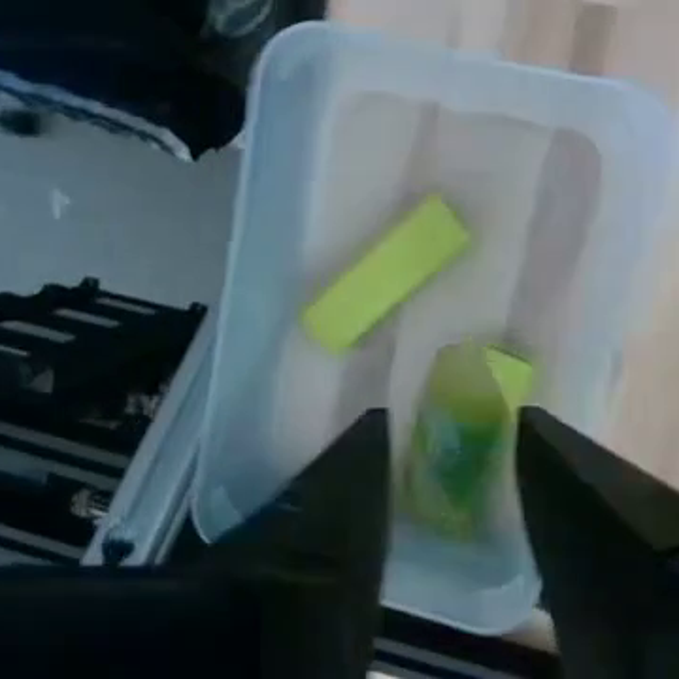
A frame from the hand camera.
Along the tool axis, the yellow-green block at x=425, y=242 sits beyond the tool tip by 14.3 cm.
